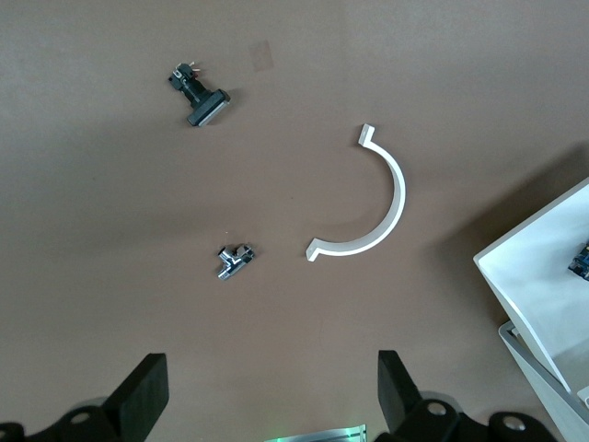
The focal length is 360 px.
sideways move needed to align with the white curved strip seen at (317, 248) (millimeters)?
right 38

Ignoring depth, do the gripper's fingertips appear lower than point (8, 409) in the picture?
no

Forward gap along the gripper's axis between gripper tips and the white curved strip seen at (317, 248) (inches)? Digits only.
12.9

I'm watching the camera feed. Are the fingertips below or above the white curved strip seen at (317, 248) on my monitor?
below

